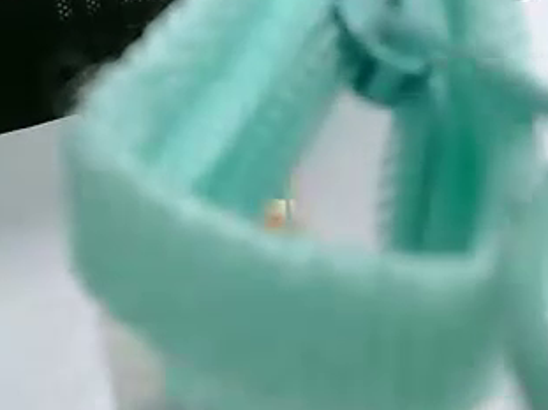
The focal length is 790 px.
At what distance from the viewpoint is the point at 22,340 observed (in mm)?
329

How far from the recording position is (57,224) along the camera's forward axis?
1.267 feet

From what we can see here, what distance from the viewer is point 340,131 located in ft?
1.441

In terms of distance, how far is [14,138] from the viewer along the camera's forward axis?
17.61 inches

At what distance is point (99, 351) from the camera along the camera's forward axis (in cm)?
32.2

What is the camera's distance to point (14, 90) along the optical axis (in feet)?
1.796

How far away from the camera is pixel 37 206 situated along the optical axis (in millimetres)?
398

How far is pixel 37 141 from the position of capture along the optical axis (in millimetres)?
443
